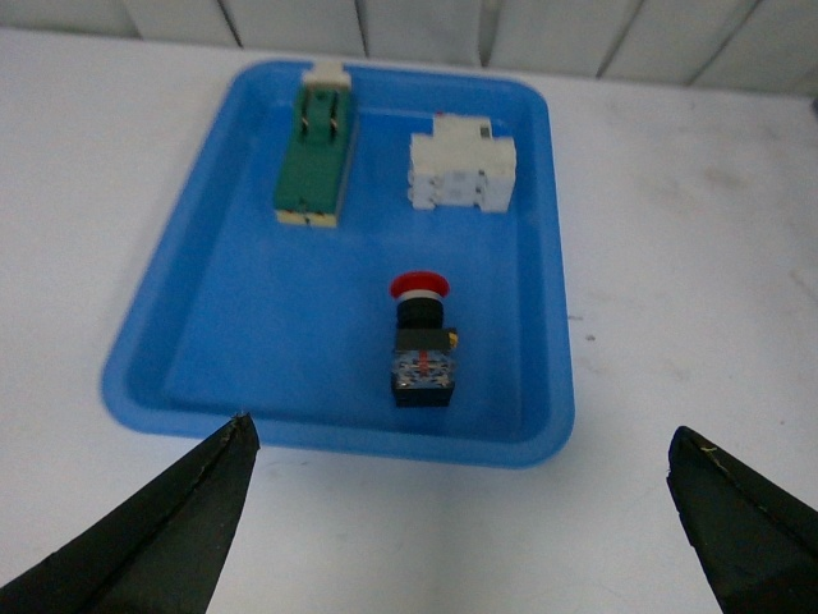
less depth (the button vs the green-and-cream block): the button
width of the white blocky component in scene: 7.7 centimetres
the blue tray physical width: 26.0 centimetres
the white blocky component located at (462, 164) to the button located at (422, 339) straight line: 15.0 centimetres
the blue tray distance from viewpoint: 34.1 centimetres
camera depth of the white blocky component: 37.5 centimetres
